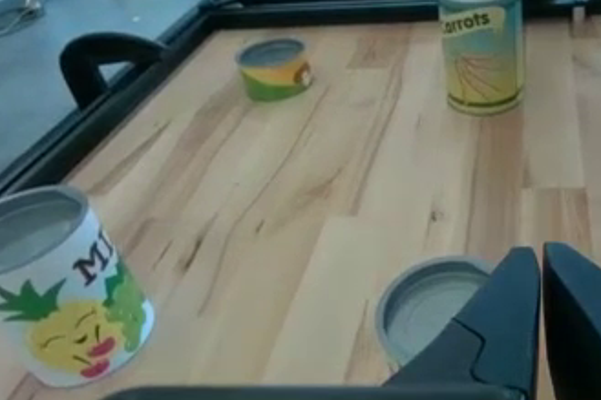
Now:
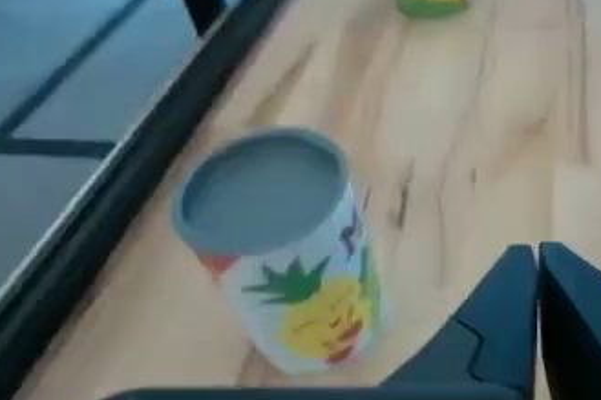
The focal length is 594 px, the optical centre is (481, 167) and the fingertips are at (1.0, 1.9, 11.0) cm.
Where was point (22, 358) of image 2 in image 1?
out of view
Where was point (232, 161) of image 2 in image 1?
[4, 213]
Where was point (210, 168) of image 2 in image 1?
out of view
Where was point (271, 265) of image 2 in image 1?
[3, 286]
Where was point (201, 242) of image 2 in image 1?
out of view
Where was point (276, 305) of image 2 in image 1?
[18, 322]
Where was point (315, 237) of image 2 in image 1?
[44, 264]
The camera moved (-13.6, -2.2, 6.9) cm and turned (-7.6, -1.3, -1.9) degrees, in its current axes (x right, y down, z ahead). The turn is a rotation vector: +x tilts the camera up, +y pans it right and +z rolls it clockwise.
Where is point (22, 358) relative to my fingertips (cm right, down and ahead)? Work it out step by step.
In image 1: out of view, so can't triangulate
Depth by eye ~ 25.7 cm
Right of the camera ~ -20.1 cm
Down from the camera ~ 8.4 cm
From the fingertips = (right, down, depth) - fingertips = (-20.1, 8.4, 25.7) - (1.0, 1.9, 11.0) = (-21.1, 6.5, 14.7) cm
Between the fingers? no
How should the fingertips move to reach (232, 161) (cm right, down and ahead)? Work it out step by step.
In image 1: (4, 213)
Lens distortion: small
Without the rotation = (4, 213) rotated by (7.6, 1.3, 1.9) degrees = (26, 119)
Shift in x = 26 - 232 = -206 px
Pixels from centre = 26 - 481 = -455 px
Depth = (focal length * move right - pixels from centre * move ahead) / shift = (594 * (-13.6) - (-455) * 6.9) / (-206) = (-8078.4 - (-3139.5)) / (-206) = -4938.9 / (-206) = 24.0 cm
Right of the camera = (x - centre x) * depth / focal length = (232 - 481) * 24.0 / 594 = -10.1 cm
Down from the camera = (y - centre y) * depth / focal length = (161 - 167) * 24.0 / 594 = -0.2 cm
From the fingertips = (right, down, depth) - fingertips = (-10.1, -0.2, 24.0) - (1.0, 1.9, 11.0) = (-11.1, -2.1, 13.0) cm
Between the fingers? no
